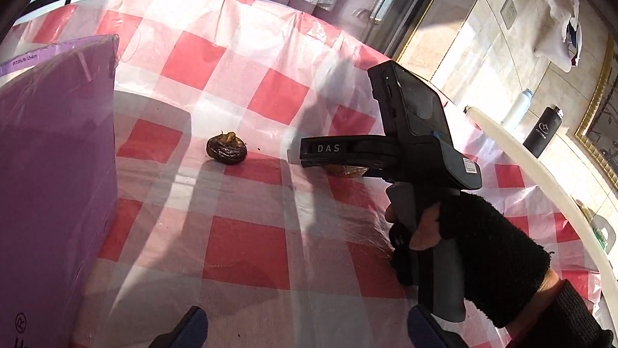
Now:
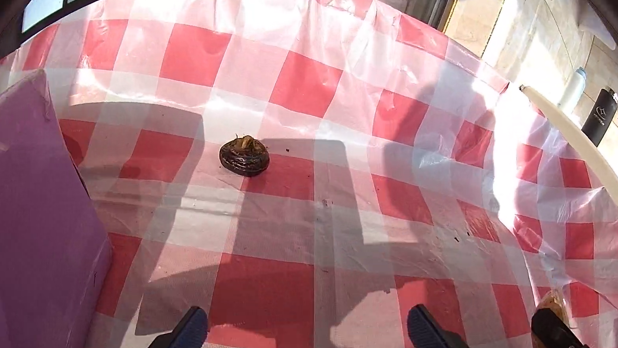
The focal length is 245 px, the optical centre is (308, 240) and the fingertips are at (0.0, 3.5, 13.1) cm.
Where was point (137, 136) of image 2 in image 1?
[134, 124]
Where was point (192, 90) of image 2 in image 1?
[186, 91]
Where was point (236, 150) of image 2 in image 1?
[222, 142]
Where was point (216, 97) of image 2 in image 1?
[205, 99]
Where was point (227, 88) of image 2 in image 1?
[215, 94]
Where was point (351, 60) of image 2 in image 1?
[317, 80]
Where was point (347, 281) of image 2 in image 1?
[311, 242]
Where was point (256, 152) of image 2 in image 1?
[238, 145]
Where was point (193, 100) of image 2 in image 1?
[185, 99]
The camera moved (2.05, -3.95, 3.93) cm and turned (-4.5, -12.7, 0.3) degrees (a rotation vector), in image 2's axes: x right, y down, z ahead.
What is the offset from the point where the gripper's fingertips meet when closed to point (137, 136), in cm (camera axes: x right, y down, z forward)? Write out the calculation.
In image 1: (134, 124)
Lens distortion: too large to triangulate
Depth by eye ≈ 17.1 cm
Right of the camera ≈ -15.8 cm
Down from the camera ≈ -9.7 cm
From the fingertips = (right, down, depth) - fingertips = (-15.8, -9.7, 17.1) - (0.0, 3.5, 13.1) = (-15.8, -13.2, 4.0) cm
Would closing now pinch that exact spot? no
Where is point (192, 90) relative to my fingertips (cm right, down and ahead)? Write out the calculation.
In image 1: (186, 91)
Lens distortion: too large to triangulate
Depth by eye ≈ 17.7 cm
Right of the camera ≈ -10.7 cm
Down from the camera ≈ -13.9 cm
From the fingertips = (right, down, depth) - fingertips = (-10.7, -13.9, 17.7) - (0.0, 3.5, 13.1) = (-10.7, -17.4, 4.6) cm
Would closing now pinch that exact spot? no
